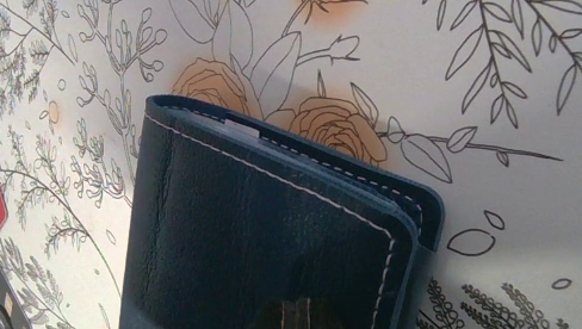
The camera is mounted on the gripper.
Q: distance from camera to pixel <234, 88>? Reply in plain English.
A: The distance between the camera and pixel <234, 88> comes out to 12.8 cm.
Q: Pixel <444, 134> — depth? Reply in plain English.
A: From the lens, pixel <444, 134> is about 9.1 cm away.
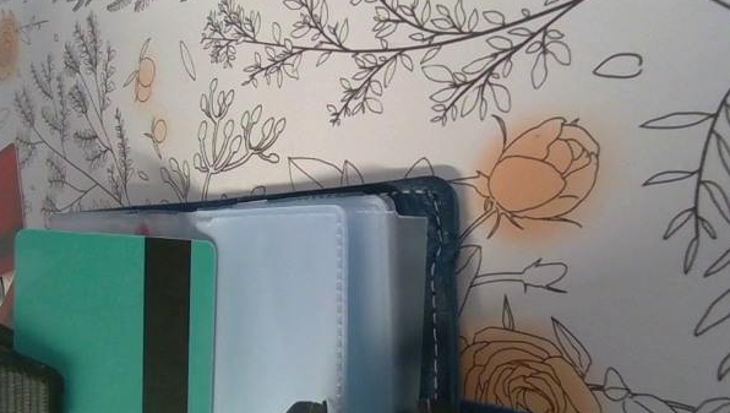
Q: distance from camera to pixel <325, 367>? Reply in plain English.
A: The distance between the camera and pixel <325, 367> comes out to 10.1 cm.
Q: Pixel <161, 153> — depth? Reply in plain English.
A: From the lens, pixel <161, 153> is about 15.9 cm away.
